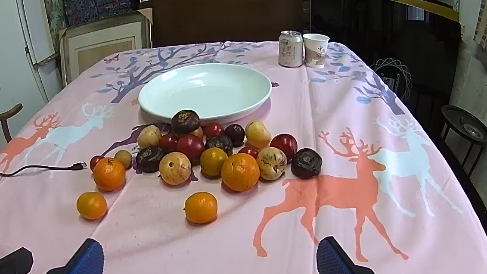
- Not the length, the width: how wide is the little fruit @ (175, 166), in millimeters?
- 42 mm.
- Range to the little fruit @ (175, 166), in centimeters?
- 33.7 cm.
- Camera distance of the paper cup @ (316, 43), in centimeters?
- 58.9 cm.
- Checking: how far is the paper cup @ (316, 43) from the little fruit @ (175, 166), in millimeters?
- 510 mm.
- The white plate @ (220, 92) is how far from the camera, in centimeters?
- 53.3 cm.
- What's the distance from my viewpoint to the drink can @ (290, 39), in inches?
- 23.6 in.
